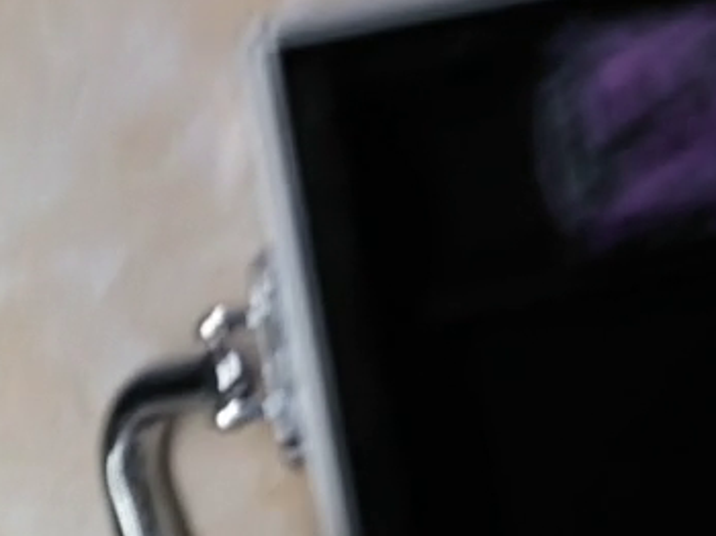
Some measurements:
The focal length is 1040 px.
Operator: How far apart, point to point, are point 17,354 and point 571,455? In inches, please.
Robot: 4.1 inches
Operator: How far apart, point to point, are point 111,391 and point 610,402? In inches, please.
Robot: 3.6 inches
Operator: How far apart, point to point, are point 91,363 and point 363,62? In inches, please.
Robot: 3.0 inches
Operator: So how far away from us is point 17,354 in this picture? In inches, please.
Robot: 7.5 inches
